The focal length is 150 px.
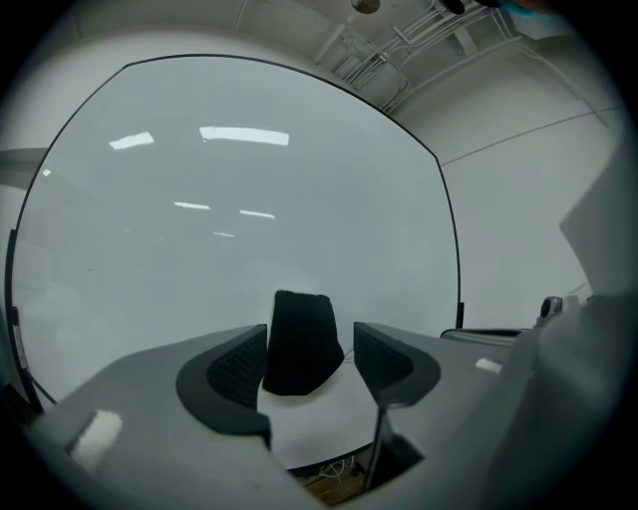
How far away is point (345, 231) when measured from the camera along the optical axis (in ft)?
0.691

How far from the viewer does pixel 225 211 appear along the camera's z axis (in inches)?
5.94

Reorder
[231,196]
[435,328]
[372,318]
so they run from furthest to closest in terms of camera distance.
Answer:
[435,328], [372,318], [231,196]

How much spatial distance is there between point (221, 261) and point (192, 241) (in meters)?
0.039

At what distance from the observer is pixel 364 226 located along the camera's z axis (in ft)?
0.745

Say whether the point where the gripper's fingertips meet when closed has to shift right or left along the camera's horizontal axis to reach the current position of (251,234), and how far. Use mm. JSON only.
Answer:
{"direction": "left", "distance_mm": 82}

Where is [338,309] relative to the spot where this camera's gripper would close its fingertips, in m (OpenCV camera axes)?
(0.018, 0.019, 0.076)

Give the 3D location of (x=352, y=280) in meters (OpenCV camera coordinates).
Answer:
(0.047, 0.038, 0.202)

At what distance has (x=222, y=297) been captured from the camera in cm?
13.6

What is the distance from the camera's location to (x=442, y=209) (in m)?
0.384

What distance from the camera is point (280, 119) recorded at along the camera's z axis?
201 mm

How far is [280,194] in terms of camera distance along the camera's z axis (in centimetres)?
18.0

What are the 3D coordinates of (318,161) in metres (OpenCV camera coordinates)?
(0.001, -0.143, 0.214)

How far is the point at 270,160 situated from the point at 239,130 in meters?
0.074

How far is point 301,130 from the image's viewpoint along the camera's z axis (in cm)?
21.3

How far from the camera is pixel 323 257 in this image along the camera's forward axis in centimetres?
19.0

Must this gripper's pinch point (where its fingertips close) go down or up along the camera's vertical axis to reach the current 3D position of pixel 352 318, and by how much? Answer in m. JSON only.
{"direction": "down", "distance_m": 0.036}

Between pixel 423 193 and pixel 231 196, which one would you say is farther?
pixel 423 193

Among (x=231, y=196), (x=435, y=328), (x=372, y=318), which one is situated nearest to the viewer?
(x=231, y=196)

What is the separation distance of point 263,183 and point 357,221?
0.143m

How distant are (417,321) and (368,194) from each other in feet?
0.854

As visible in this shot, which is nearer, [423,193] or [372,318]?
[372,318]

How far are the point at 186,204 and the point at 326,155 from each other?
0.213 meters

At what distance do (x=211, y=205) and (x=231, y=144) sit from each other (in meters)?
0.097

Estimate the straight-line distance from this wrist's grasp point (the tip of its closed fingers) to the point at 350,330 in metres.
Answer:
0.099

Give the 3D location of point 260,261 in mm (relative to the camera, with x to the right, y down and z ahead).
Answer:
(-63, 9, 159)

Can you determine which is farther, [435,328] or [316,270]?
[435,328]
